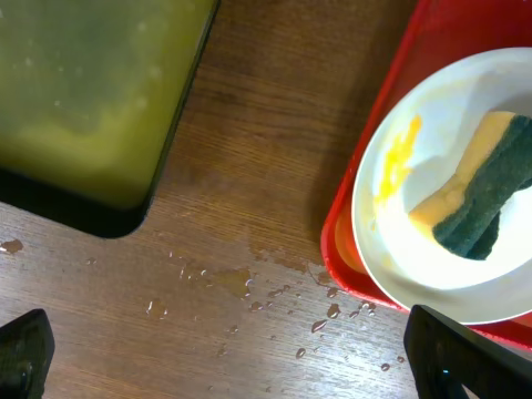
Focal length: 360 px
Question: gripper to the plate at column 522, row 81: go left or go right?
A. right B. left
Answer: A.

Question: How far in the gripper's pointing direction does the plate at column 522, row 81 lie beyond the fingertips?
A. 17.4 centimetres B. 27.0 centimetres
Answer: A.

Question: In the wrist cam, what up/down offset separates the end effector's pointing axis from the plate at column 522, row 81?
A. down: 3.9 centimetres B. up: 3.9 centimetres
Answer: B.

